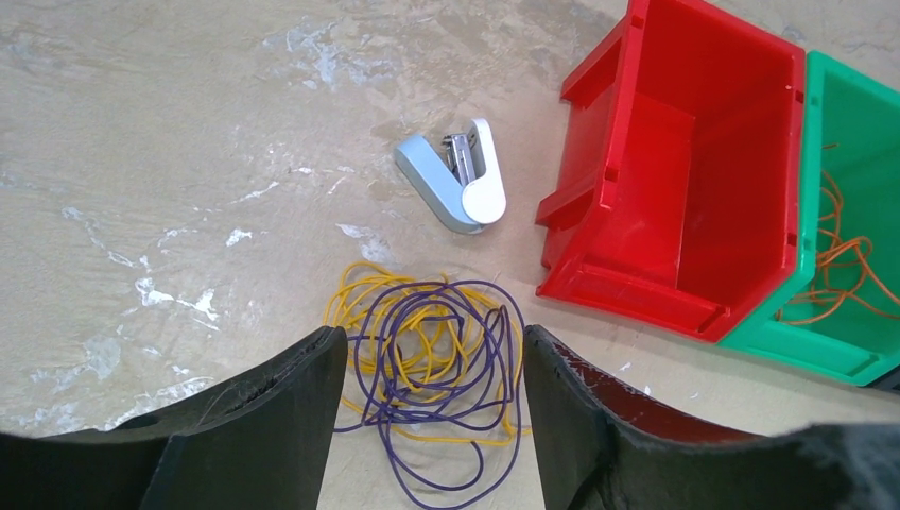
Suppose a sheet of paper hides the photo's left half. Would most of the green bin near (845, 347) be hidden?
No

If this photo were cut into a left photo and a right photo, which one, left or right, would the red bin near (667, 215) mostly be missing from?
Left

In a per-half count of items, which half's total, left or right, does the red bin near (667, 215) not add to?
Left

